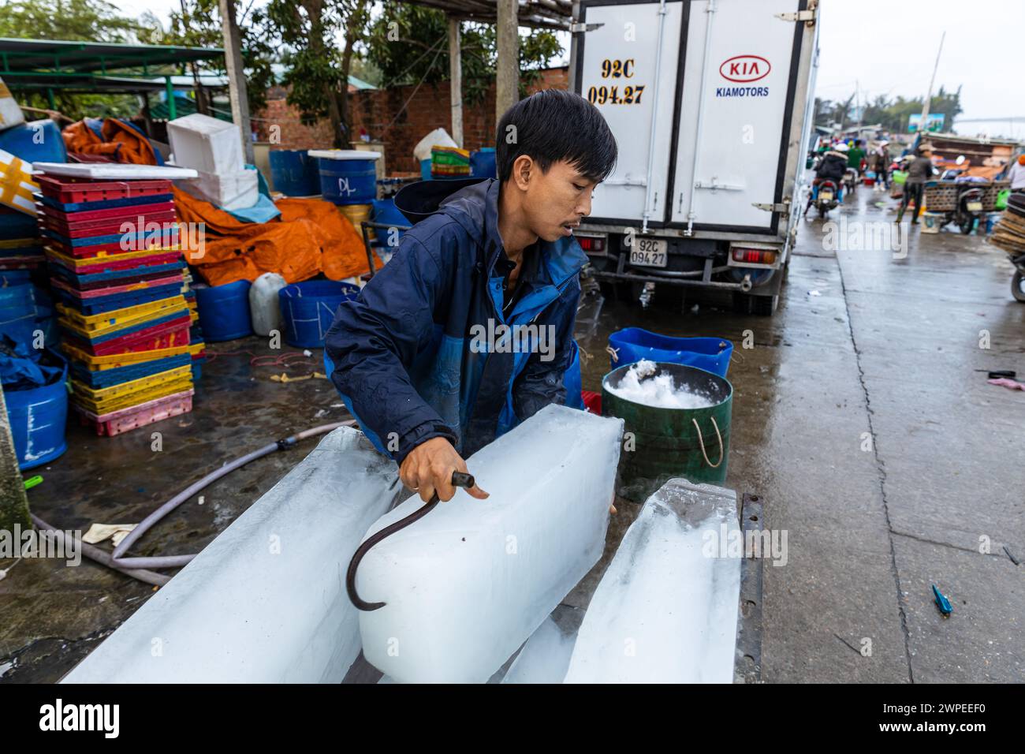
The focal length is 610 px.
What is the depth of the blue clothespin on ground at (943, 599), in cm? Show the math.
Edge pixels: (933, 584), (950, 616)
Actual span: about 14.9 cm
Span in the image = sqrt((950 - 933)^2 + (616 - 584)^2) = 36 px
Distance = focal length * actual span / span in the image = 610 * 14.9 / 36 = 252.5 cm
